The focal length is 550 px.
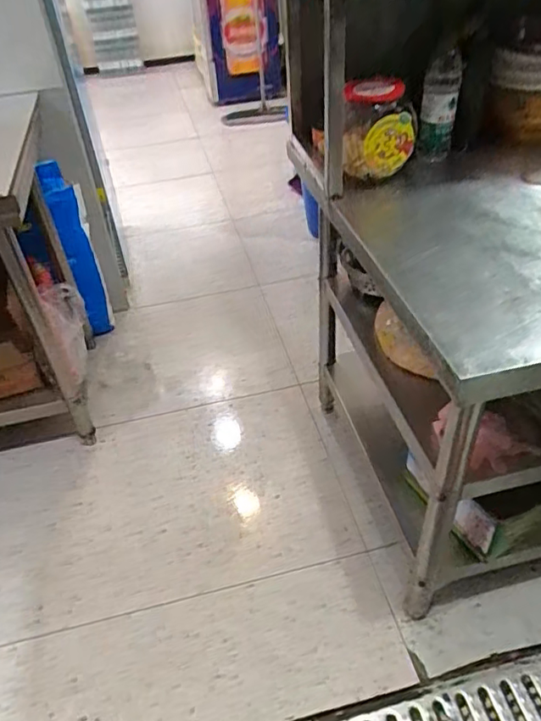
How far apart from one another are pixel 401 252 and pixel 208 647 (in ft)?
2.760

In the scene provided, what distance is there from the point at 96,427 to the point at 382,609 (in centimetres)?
94.1

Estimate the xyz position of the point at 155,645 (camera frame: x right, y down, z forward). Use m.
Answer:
(-0.229, 0.569, 1.097)

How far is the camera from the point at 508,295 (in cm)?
70.3

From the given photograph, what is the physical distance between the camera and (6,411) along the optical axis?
145.2cm

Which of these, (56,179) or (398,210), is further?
(56,179)

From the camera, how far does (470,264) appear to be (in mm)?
762

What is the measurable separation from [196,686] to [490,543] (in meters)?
0.607

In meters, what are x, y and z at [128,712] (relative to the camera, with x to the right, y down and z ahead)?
(-0.261, 0.646, 1.012)

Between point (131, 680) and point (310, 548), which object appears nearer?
point (131, 680)

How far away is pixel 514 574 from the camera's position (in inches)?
44.88

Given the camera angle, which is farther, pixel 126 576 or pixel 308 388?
pixel 308 388

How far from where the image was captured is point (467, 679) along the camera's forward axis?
3.324 ft

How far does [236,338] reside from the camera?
1.912 metres

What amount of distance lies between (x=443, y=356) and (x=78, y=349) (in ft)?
3.511

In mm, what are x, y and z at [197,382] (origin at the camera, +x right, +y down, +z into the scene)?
(-232, 71, 1743)

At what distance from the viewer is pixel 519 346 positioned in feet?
2.079

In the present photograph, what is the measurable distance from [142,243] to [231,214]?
0.457m

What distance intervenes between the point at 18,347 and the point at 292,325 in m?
0.940

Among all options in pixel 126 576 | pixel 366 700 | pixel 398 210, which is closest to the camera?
pixel 398 210

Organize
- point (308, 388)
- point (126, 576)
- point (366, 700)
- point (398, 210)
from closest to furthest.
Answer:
point (398, 210), point (366, 700), point (126, 576), point (308, 388)

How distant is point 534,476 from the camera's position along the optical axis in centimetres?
86.6

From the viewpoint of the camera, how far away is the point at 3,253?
3.972 feet
